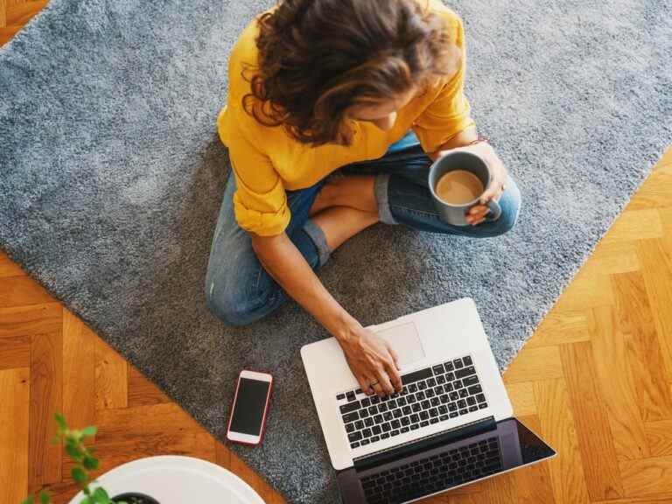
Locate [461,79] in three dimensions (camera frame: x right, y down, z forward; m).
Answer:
(0.20, -0.27, 0.96)

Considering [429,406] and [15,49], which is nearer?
[429,406]

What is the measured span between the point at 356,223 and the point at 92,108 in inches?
25.9

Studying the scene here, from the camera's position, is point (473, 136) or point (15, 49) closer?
point (473, 136)

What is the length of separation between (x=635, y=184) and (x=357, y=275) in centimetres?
63

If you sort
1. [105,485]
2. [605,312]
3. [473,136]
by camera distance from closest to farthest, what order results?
[105,485] → [473,136] → [605,312]

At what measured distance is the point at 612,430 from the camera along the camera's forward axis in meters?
1.22

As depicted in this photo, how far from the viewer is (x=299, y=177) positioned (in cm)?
100

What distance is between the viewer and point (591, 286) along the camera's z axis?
127 cm

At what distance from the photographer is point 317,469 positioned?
3.94 feet

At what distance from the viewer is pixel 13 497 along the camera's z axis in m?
1.21

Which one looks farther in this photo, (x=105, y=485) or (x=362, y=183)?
(x=362, y=183)

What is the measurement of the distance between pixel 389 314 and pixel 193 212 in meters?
0.48

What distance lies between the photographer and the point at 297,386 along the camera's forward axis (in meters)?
1.24

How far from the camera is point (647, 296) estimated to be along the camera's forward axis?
127 cm

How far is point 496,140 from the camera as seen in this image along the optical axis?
133 centimetres

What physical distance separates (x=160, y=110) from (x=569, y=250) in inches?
37.0

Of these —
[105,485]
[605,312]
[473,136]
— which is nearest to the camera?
[105,485]

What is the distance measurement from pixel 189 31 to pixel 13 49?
0.41 metres

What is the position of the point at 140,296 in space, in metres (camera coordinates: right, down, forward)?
(-0.42, 0.09, 1.30)

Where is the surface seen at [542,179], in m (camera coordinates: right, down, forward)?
(0.44, -0.16, 1.31)

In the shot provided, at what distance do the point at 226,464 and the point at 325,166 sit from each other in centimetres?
63

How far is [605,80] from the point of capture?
4.44 feet
